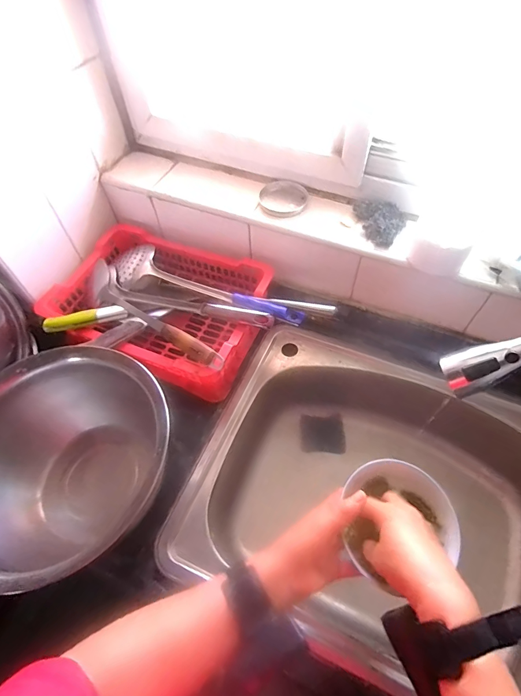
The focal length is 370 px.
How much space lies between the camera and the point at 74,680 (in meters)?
0.302

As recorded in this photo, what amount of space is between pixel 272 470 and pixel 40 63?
77.4 centimetres

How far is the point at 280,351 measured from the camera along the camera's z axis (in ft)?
2.304

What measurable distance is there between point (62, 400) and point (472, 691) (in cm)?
59.5

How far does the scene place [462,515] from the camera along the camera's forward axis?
2.304ft

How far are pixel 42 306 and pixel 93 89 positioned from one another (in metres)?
0.386

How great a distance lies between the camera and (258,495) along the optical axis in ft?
2.328

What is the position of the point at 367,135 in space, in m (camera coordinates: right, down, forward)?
(0.165, -0.326, 0.562)

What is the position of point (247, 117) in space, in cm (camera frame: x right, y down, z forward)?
(-2.3, -41.0, 66.0)

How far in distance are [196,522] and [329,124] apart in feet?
2.116

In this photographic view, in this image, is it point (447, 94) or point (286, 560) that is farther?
point (447, 94)

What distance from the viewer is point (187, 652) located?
0.333 meters

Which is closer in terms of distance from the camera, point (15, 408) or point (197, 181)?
point (15, 408)

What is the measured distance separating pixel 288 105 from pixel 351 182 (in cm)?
16.7

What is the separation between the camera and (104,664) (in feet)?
1.055

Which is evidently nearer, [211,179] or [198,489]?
[198,489]

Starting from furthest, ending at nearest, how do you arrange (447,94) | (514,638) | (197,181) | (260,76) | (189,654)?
(197,181), (260,76), (447,94), (189,654), (514,638)

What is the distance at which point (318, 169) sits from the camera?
24.57 inches

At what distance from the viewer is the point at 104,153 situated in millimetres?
719

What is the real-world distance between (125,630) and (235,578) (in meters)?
0.107

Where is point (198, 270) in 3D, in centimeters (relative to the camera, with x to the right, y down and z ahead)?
(-12.6, -15.8, 75.7)

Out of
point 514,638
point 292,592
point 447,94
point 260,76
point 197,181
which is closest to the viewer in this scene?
point 514,638

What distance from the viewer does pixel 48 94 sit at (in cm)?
59.7
